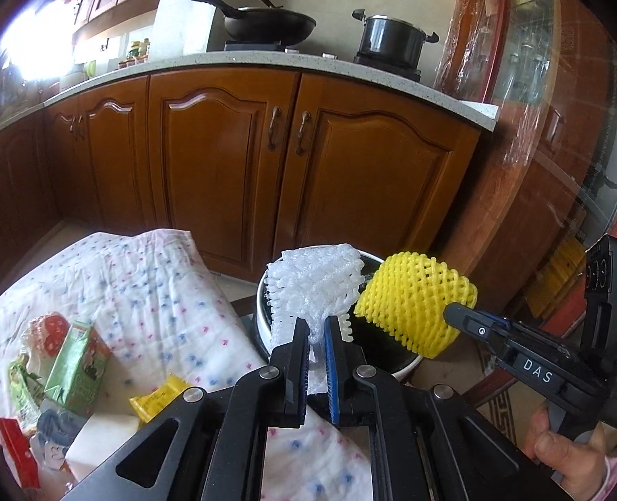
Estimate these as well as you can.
distance from camera to the spot at column 332, row 97 (centimeters): 43.6
distance from camera to the spot at column 345, row 104 (centimeters): 43.8
distance from camera to the spot at column 254, row 212 (centimeters): 64.4
